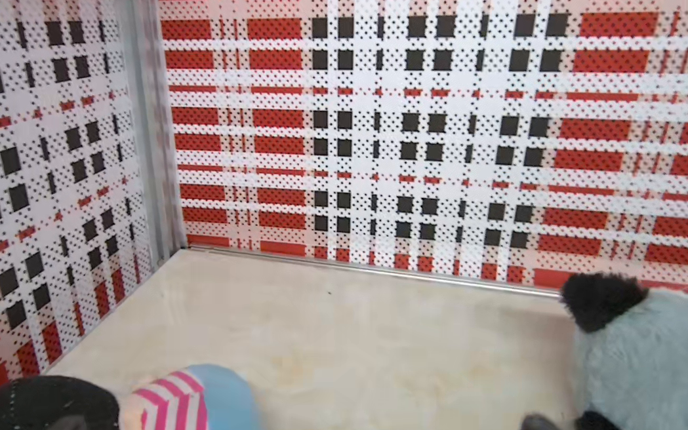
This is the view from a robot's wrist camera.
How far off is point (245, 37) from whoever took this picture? about 20.5 inches
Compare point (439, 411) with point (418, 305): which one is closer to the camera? point (439, 411)
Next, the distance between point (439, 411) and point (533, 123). about 12.5 inches
